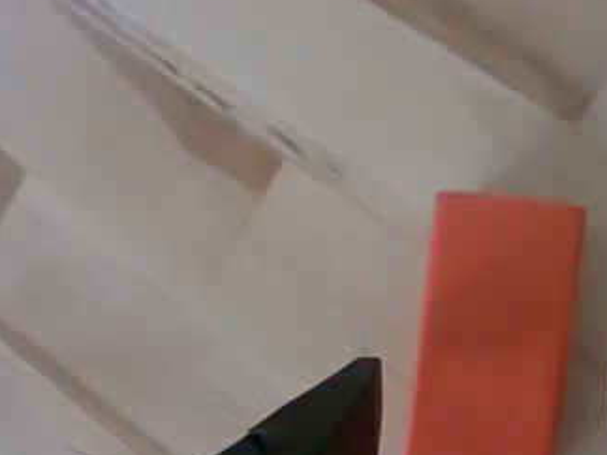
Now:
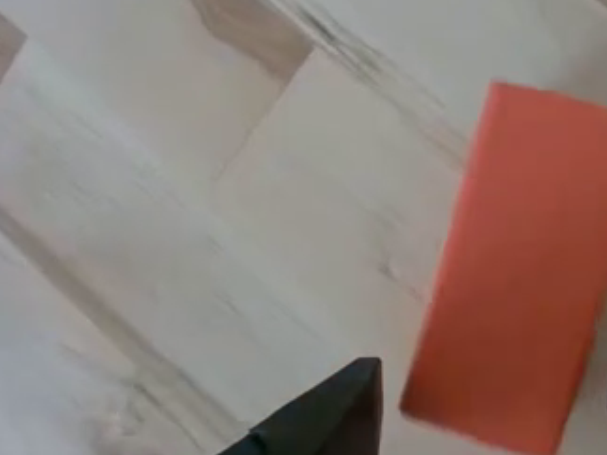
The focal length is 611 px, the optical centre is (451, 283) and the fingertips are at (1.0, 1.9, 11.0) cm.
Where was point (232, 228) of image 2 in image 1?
[221, 327]
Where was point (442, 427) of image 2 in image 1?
out of view
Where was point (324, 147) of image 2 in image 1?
[299, 248]
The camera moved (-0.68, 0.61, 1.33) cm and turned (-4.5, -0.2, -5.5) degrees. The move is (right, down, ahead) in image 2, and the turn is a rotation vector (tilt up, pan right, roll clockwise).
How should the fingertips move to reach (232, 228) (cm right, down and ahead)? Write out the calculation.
Same point in image 1: (221, 327)
Lens distortion: small
Corrected for the turn = (221, 327) rotated by (4.5, 0.2, 5.5) degrees = (223, 257)
Parallax in y = 257 - 228 = 29 px
Pixels from centre = 257 - 283 = -26 px
Depth = (focal length * move down - pixels from centre * move ahead) / parallax = (611 * 0.61 - (-26) * 1.33) / 29 = (372.71 - (-34.58)) / 29 = 407.29 / 29 = 14.0 cm
Right of the camera = (x - centre x) * depth / focal length = (232 - 451) * 14.0 / 611 = -5.0 cm
Down from the camera = (y - centre y) * depth / focal length = (228 - 283) * 14.0 / 611 = -1.3 cm
From the fingertips = (right, down, depth) - fingertips = (-5.0, -1.3, 14.0) - (1.0, 1.9, 11.0) = (-6.0, -3.2, 3.0) cm
Between the fingers? no
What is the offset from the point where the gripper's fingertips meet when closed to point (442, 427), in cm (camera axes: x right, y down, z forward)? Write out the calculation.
Same point in image 1: out of view, so can't triangulate
Estimated depth ~ 10.2 cm
Right of the camera = (x - centre x) * depth / focal length = (442 - 451) * 10.2 / 611 = -0.2 cm
Down from the camera = (y - centre y) * depth / focal length = (427 - 283) * 10.2 / 611 = 2.4 cm
From the fingertips = (right, down, depth) - fingertips = (-0.2, 2.4, 10.2) - (1.0, 1.9, 11.0) = (-1.2, 0.5, -0.8) cm
Between the fingers? yes
